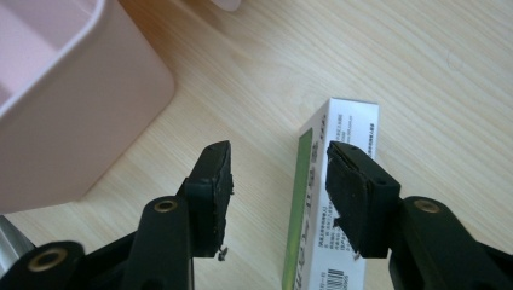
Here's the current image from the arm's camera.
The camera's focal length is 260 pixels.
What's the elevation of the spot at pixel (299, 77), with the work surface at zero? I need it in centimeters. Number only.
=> 0.0
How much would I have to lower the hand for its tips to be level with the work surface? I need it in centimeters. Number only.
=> 12.4
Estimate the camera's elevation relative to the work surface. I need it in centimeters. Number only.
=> 23.6
